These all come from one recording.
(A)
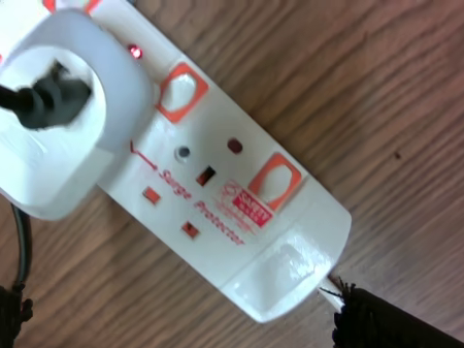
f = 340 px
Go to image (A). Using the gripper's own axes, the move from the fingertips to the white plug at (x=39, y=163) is 4.7 cm left, 3.2 cm up and 3.0 cm forward.
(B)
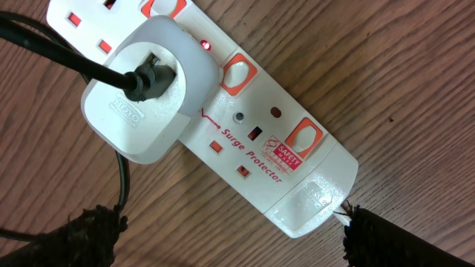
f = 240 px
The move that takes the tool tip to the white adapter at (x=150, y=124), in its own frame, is 3.9 cm left, 2.8 cm up and 2.9 cm forward.
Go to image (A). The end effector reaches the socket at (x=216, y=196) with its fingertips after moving 1.3 cm right, 0.9 cm up and 5.2 cm forward.
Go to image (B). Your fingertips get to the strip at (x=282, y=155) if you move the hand 2.7 cm right, 0.1 cm up and 5.1 cm forward.
